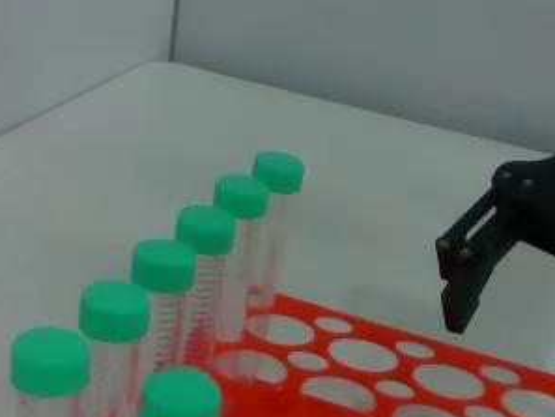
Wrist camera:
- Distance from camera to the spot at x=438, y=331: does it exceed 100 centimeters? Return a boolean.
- false
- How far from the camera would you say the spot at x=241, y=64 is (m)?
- around 0.952 meters
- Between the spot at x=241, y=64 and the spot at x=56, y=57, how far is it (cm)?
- around 20.5 centimeters
